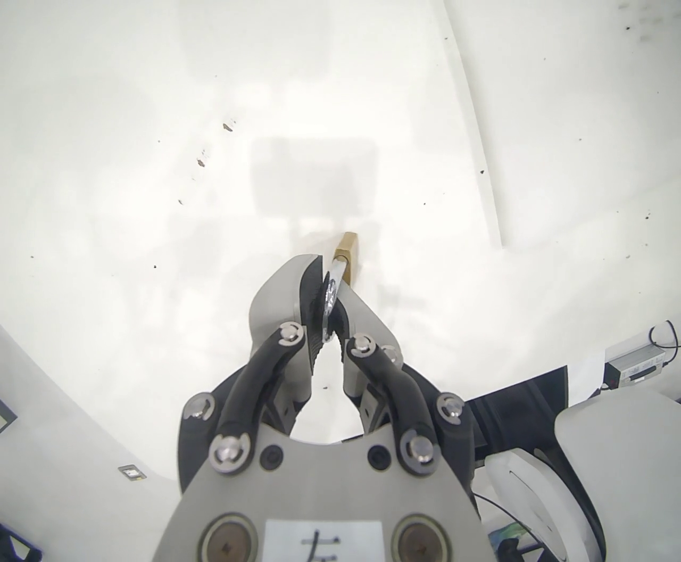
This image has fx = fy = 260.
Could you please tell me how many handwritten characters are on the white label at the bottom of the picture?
There is one handwritten character on the label.

The white table at (133,133) is how far from the camera? Give it in inches. Answer in JSON.
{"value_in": 5}

Estimate the distance between the camera and the spot at pixel (123,268). Give it in inches. Answer in JSON.
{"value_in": 6}

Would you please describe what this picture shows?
A grey and black robotic gripper holds a small brass padlock by its shackle over a white surface, with some equipment and a white chair-like object at the lower right.

Would you say the spot at pixel (324,426) lies more than 20 inches from where the camera is? Answer in JSON.
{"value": false}

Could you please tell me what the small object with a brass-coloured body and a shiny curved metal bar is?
A padlock.

